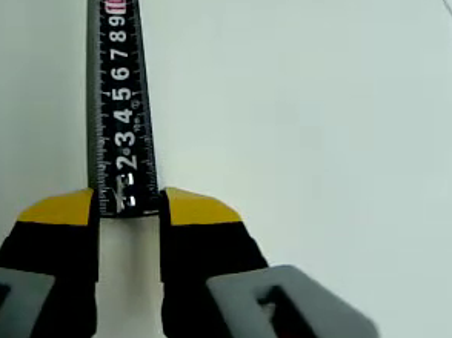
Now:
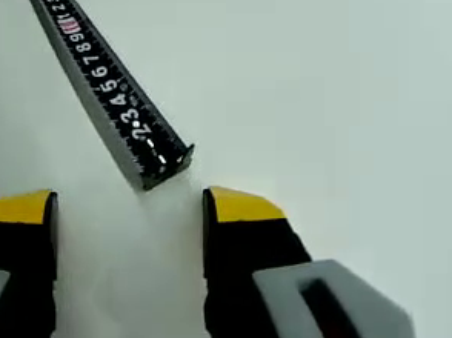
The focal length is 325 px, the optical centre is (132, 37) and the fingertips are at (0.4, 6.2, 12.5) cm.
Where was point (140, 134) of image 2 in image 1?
[124, 165]
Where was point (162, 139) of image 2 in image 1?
[142, 183]
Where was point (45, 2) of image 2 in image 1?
out of view
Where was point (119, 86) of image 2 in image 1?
[130, 100]
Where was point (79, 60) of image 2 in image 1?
[104, 51]
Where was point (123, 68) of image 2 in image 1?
[144, 81]
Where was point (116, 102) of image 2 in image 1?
[119, 116]
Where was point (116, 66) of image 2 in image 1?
[138, 75]
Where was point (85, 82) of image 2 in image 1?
[98, 80]
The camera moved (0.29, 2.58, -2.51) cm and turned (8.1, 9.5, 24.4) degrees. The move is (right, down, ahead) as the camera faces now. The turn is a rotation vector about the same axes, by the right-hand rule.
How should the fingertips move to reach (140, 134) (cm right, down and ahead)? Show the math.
In image 1: (124, 165)
Lens distortion: small
With the camera's turn undone = (124, 165) rotated by (-8.1, -9.5, -24.4) degrees = (137, 224)
Parallax in y = 224 - 134 = 90 px
Pixels from centre = 224 - 37 = 187 px
Depth = (focal length * move down - pixels from centre * move ahead) / parallax = (325 * 2.58 - 187 * (-2.51)) / 90 = (838.5 - (-469.37)) / 90 = 1307.87 / 90 = 14.5 cm
Right of the camera = (x - centre x) * depth / focal length = (140 - 132) * 14.5 / 325 = 0.4 cm
Down from the camera = (y - centre y) * depth / focal length = (134 - 37) * 14.5 / 325 = 4.3 cm
Offset = (right, down, depth) - fingertips = (0.4, 4.3, 14.5) - (0.4, 6.2, 12.5) = (0.0, -1.9, 2.0) cm
Would closing now pinch that exact spot? no
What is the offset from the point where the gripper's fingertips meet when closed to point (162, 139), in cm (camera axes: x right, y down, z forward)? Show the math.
In image 1: (142, 183)
Lens distortion: noticeable, but triangulation still works here
With the camera's turn undone = (142, 183) rotated by (-8.1, -9.5, -24.4) degrees = (162, 232)
Parallax in y = 232 - 139 = 93 px
Pixels from centre = 232 - 37 = 195 px
Depth = (focal length * move down - pixels from centre * move ahead) / parallax = (325 * 2.58 - 195 * (-2.51)) / 93 = (838.5 - (-489.45)) / 93 = 1327.95 / 93 = 14.3 cm
Right of the camera: about 1.4 cm
Down from the camera: about 4.7 cm
Offset = (right, down, depth) - fingertips = (1.4, 4.7, 14.3) - (0.4, 6.2, 12.5) = (1.0, -1.5, 1.8) cm
Would closing now pinch that exact spot? no
